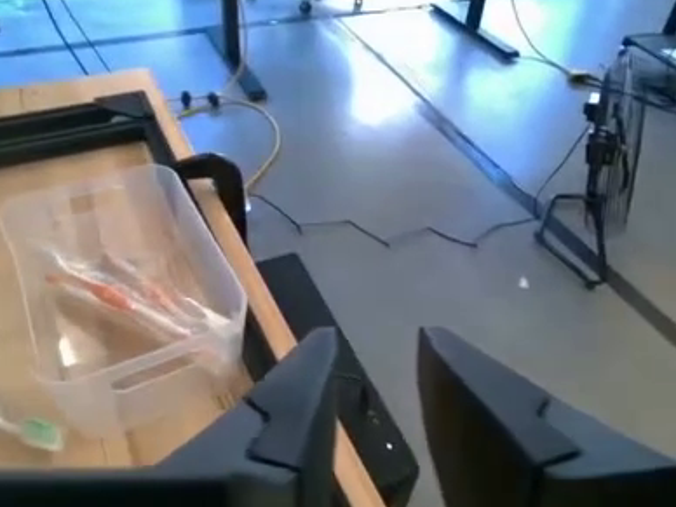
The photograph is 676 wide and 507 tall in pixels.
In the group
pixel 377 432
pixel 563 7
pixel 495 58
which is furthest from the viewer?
pixel 563 7

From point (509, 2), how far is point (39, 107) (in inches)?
140.07

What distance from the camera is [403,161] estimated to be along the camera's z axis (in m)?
2.189

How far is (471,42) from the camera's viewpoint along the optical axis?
309.5 cm

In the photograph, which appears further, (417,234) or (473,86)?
(473,86)

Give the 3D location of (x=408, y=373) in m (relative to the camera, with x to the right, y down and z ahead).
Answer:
(0.182, 0.311, 1.464)

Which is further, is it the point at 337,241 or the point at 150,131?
the point at 337,241

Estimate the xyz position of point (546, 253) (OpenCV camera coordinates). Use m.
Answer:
(0.682, 0.000, 1.852)

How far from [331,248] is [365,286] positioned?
18.9 cm

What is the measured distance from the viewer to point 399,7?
3.409 metres

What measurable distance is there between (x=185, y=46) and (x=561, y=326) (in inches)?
87.22

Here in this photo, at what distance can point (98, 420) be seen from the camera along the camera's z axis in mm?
367

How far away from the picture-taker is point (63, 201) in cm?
48.9

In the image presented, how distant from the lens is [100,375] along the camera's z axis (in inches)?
13.14

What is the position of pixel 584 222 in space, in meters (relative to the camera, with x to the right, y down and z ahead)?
(0.861, -0.109, 1.975)

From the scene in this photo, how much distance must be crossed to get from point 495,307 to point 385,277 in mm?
332

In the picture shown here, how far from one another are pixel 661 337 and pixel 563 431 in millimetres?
1817

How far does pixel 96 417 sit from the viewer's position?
363 millimetres

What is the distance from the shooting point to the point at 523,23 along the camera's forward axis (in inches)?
130.82

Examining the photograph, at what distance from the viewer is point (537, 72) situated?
2886 mm

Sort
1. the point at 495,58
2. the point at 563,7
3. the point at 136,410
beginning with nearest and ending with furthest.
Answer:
the point at 136,410 < the point at 495,58 < the point at 563,7

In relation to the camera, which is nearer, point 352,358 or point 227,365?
point 227,365

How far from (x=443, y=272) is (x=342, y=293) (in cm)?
33.4
